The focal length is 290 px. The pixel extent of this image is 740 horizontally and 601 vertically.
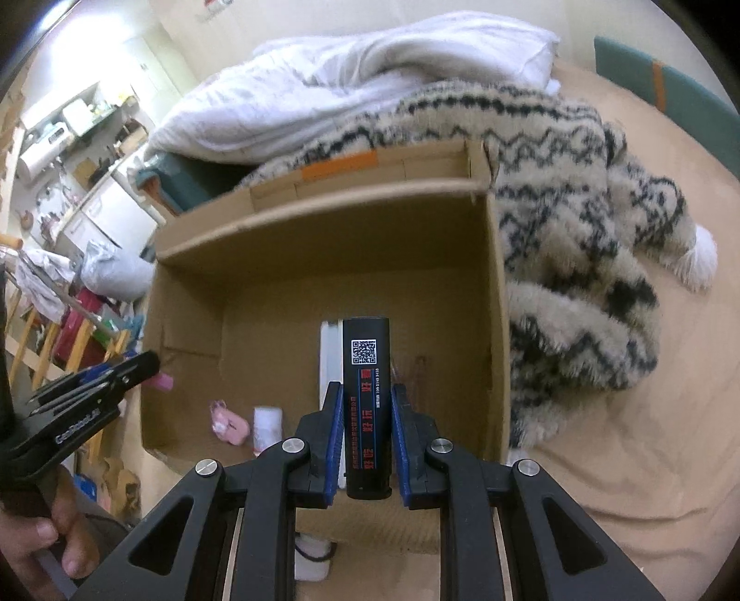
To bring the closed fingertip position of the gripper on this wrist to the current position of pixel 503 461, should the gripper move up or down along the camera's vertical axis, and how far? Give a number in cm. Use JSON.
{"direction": "down", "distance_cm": 2.4}

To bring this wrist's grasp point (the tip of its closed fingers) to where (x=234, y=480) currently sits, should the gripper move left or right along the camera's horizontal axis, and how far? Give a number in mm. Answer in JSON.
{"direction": "left", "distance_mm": 40}

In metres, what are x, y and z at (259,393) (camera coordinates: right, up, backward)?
(-0.110, -0.073, -0.268)

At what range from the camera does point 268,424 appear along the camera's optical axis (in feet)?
0.767

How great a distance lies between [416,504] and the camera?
6.5 cm

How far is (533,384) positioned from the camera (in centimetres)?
18.7

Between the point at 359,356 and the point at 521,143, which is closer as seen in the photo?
the point at 359,356

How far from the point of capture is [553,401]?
177 mm

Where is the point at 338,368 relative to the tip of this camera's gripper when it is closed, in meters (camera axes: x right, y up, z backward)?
(-0.022, 0.003, -0.069)

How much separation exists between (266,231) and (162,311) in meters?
0.146

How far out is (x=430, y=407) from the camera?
8.30 inches

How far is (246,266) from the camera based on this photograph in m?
0.242

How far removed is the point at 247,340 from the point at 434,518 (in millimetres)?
245

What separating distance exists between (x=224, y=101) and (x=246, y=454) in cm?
69.1

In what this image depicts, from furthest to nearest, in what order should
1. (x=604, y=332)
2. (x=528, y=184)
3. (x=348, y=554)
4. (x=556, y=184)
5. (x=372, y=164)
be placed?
(x=372, y=164)
(x=528, y=184)
(x=556, y=184)
(x=348, y=554)
(x=604, y=332)

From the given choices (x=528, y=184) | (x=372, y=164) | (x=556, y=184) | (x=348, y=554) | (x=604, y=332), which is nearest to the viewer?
(x=604, y=332)

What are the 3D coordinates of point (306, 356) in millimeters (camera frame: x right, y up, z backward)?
(-56, -32, -258)

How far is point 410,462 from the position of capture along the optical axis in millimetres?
74

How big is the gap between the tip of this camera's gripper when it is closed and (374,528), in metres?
0.081

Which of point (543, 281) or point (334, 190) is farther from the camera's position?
point (334, 190)

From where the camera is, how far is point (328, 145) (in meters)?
0.334

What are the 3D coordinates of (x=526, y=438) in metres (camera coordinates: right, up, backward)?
(0.113, -0.084, -0.169)

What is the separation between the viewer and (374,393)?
11.1cm

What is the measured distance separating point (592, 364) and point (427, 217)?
14.1cm

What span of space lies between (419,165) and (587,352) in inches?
9.94

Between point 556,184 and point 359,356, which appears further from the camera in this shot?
point 556,184

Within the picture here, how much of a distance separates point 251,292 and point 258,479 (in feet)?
0.865
